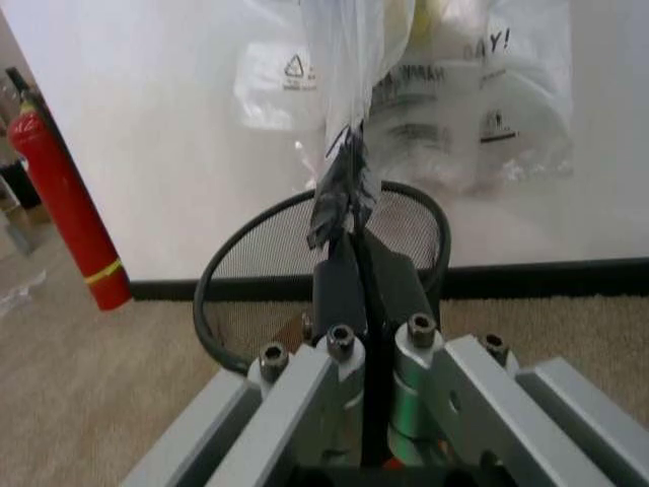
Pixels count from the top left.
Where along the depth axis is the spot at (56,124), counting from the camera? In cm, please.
Its depth is about 77.6 cm.
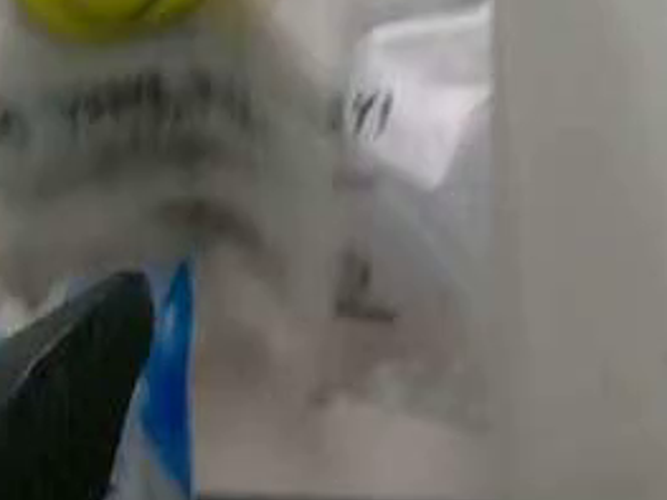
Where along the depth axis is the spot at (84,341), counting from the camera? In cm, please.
Its depth is about 10.0 cm.
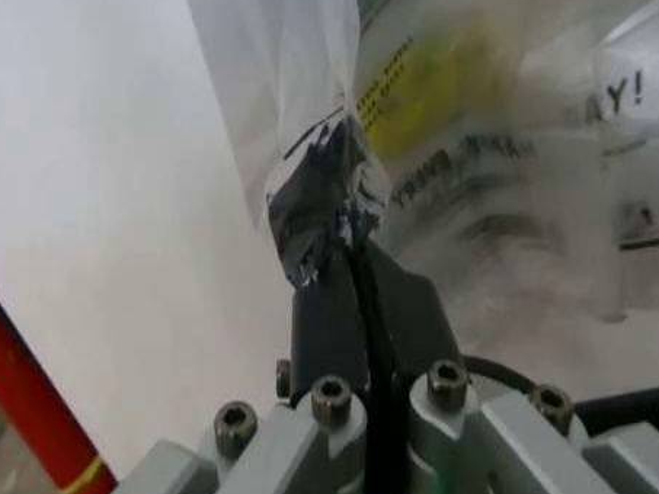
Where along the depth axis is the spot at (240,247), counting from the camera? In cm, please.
Its depth is about 57.8 cm.
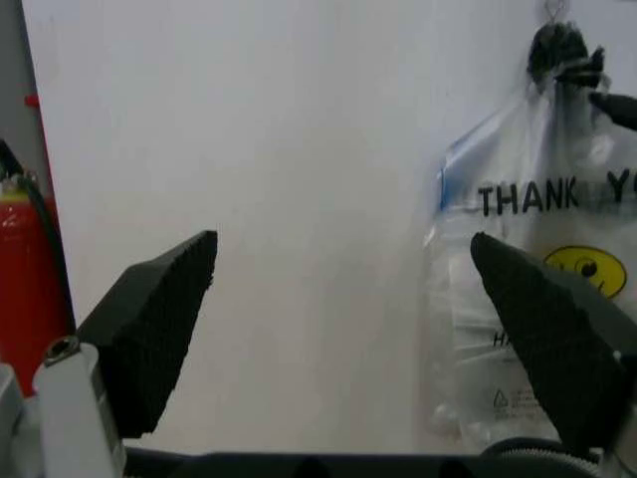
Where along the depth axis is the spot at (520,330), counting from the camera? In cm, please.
Its depth is about 9.8 cm.
